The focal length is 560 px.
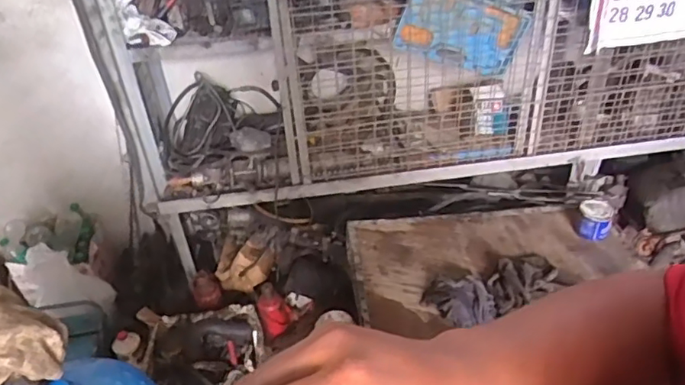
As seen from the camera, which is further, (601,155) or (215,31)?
(601,155)

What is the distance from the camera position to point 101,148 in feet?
6.76

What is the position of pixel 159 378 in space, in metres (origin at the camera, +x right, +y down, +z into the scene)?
(-0.557, 0.568, 1.709)

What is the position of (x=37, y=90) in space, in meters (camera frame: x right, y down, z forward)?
(-1.032, -0.345, 1.909)

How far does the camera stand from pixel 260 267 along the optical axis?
2.02 metres

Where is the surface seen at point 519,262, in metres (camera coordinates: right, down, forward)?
(0.512, 0.202, 1.590)

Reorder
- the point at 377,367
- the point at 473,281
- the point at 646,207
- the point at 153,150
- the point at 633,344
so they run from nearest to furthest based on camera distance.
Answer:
the point at 377,367 → the point at 633,344 → the point at 473,281 → the point at 153,150 → the point at 646,207

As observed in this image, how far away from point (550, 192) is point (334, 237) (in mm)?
821

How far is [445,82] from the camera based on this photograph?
1.82 meters

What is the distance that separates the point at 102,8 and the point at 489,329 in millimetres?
1429

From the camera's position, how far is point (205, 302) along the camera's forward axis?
190.8 cm

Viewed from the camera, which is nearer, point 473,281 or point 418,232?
point 473,281

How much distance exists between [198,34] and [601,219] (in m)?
1.35

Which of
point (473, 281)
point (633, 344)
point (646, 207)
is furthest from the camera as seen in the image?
point (646, 207)

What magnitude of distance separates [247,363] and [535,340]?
1.49 meters

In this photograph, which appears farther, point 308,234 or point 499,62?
point 308,234

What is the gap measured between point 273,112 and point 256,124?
0.279ft

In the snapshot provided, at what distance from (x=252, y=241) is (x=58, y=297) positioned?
2.138ft

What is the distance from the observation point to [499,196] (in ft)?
6.53

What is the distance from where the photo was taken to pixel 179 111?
6.576 ft

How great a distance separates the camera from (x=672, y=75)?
6.311 ft

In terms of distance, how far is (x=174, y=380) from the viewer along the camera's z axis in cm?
168.1

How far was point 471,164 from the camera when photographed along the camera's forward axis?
74.23 inches
